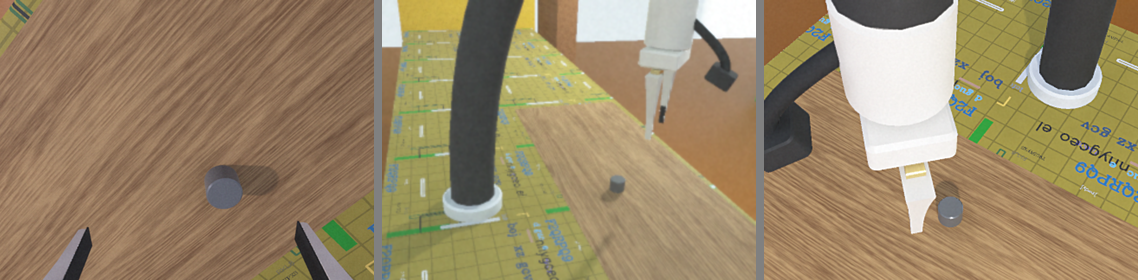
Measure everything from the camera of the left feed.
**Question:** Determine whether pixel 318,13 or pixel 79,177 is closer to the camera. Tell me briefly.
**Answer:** Should be pixel 318,13.

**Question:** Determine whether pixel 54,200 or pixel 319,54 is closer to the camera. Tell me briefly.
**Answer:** Should be pixel 319,54.

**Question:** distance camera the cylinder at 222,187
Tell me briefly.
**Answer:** The depth is 21.3cm.

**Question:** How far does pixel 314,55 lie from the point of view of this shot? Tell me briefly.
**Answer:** About 19.9cm.

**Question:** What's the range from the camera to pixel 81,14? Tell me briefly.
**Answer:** Its depth is about 18.7cm.

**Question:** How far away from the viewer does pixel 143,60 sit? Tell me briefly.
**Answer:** Pixel 143,60 sits about 19.8cm away.

